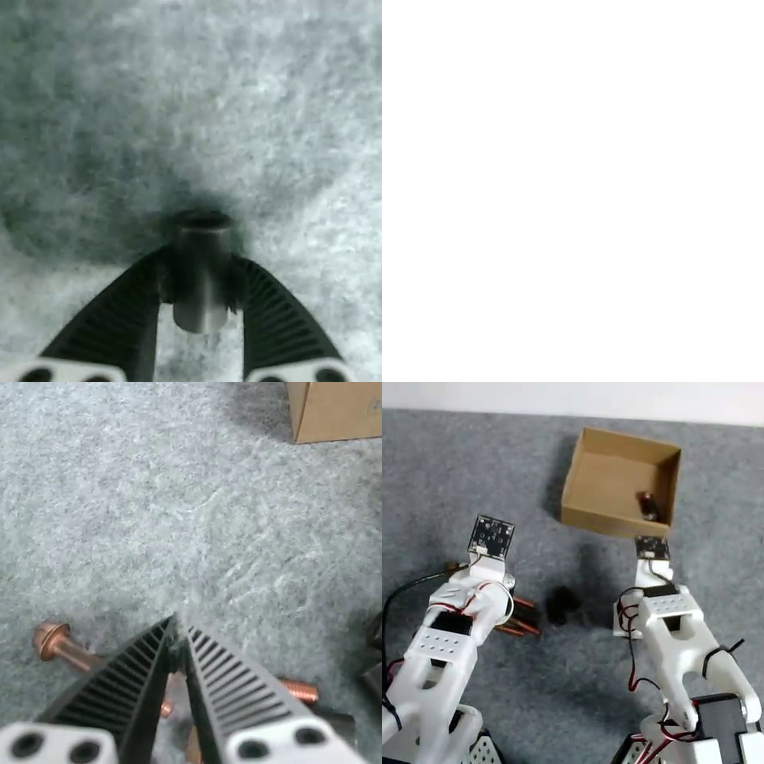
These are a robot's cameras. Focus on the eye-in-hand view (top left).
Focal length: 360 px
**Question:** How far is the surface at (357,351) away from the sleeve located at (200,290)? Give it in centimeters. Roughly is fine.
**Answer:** Straight line: 6cm.

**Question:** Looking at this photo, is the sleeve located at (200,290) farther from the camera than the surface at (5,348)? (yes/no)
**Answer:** no

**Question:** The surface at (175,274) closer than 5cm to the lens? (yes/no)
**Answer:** no

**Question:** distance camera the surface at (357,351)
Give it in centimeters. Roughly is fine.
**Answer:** I'd say 12cm.

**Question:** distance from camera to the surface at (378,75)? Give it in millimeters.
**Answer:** 91mm, roughly.

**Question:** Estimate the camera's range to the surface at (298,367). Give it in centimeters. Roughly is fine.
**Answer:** It's 7cm away.

